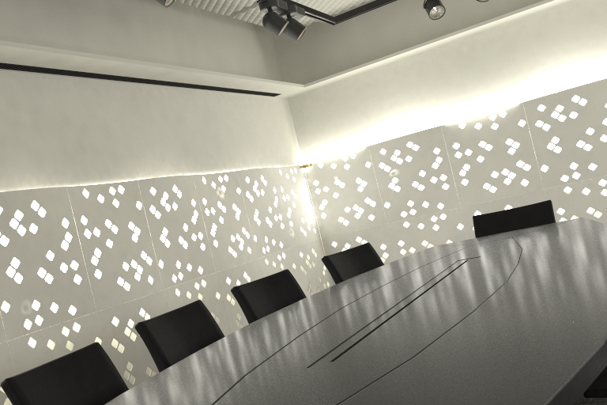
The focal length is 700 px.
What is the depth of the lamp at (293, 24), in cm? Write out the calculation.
Edges: (296, 4), (294, 40)
Physical size: about 19.1 cm
Size in pixels = sqrt((296 - 294)^2 + (40 - 4)^2) = 36 px
Distance = focal length * physical size / size in pixels = 700 * 19.1 / 36 = 371.4 cm
